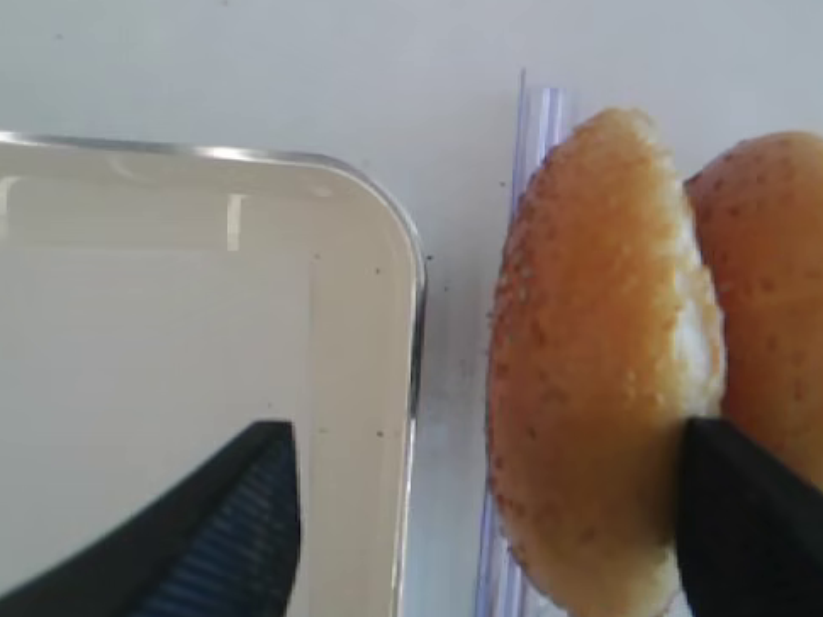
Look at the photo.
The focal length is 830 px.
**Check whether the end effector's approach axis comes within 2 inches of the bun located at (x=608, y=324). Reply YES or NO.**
YES

